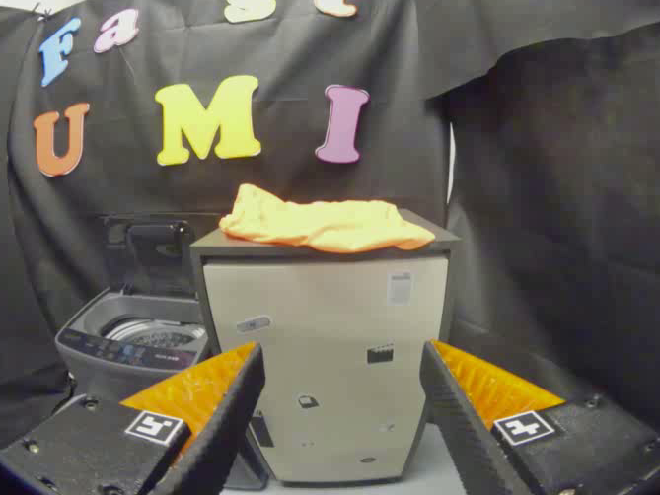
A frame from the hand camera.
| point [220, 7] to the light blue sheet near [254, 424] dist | light blue sheet not visible |
